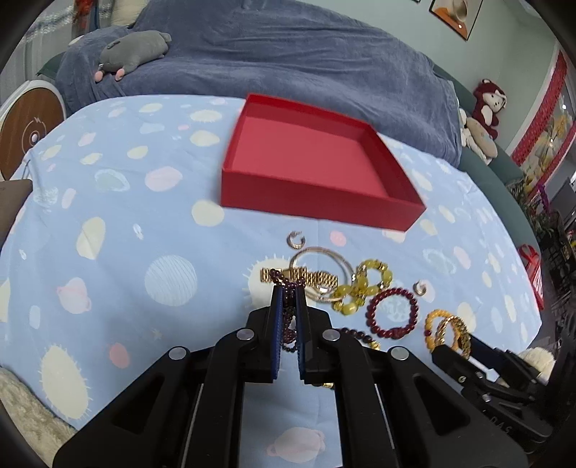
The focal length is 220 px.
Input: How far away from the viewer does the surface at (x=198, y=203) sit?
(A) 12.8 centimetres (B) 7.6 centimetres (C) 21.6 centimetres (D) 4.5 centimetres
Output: C
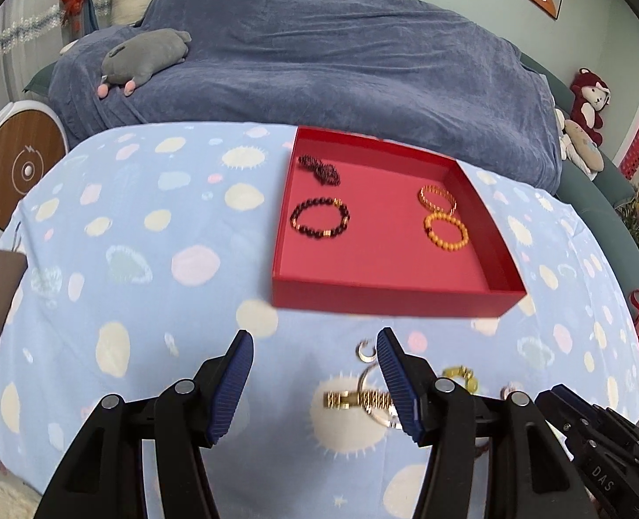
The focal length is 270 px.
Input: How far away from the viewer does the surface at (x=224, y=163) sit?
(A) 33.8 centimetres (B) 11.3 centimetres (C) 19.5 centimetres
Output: A
